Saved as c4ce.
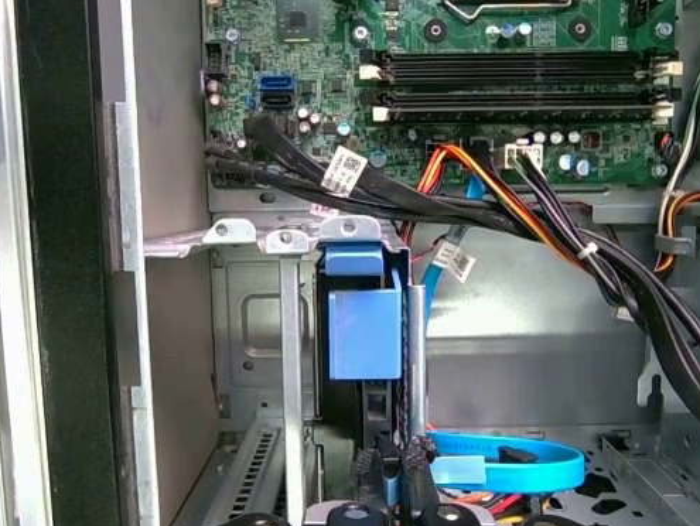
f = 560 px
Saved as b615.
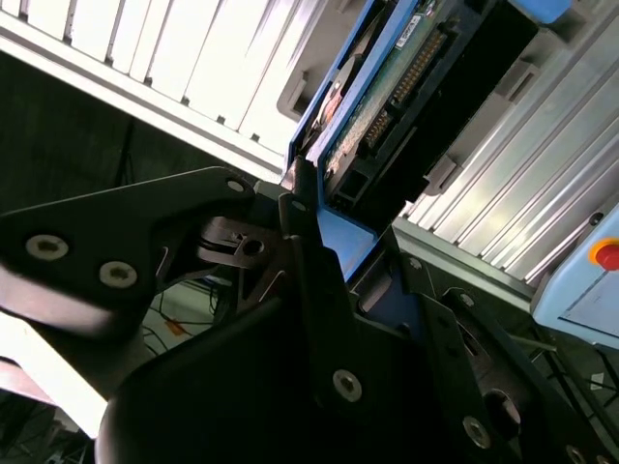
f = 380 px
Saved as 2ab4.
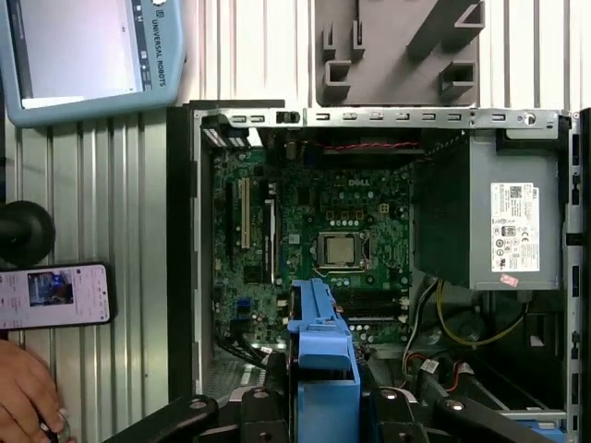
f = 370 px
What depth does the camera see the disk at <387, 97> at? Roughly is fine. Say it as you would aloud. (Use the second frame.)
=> Five inches.
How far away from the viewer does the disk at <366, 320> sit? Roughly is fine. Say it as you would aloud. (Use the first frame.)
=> Six inches.
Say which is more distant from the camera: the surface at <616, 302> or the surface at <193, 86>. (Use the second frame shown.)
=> The surface at <616, 302>.
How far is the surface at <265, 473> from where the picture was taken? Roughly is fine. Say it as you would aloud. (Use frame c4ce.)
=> Ten inches.
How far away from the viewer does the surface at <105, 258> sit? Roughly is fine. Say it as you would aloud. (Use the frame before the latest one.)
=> Three inches.
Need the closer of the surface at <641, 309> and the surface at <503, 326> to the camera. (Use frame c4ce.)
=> The surface at <641, 309>.
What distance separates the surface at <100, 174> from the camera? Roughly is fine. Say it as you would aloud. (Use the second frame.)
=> Fifty-one inches.
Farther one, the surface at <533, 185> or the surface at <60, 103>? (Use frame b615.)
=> The surface at <60, 103>.
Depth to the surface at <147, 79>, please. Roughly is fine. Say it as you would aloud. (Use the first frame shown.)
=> Eight inches.
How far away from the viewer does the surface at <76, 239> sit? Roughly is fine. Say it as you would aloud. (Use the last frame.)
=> Nineteen inches.
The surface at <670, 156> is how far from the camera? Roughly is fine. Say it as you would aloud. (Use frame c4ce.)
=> Eleven inches.
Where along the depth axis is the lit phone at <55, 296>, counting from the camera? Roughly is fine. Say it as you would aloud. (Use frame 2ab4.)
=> Eighteen inches.
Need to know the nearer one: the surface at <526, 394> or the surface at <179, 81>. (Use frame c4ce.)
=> The surface at <179, 81>.
